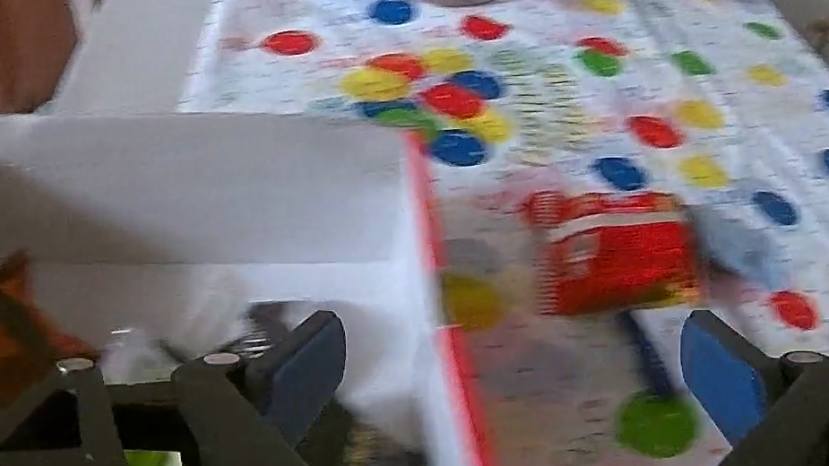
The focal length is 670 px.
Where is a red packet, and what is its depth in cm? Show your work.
Location: (608, 254)
Endpoints: (538, 254), (691, 240)
Size in pixels = √((691 − 538)² + (254 − 240)²) = 154 px
Actual size ≈ 9.3 cm
Distance from the camera = focal length × actual size / size in pixels = 670 × 9.3 / 154 = 40.5 cm
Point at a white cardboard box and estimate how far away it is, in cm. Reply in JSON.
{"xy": [125, 213], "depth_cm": 30.5}
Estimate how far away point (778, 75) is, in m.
0.654
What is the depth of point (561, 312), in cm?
37.5
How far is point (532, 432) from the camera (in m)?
0.315
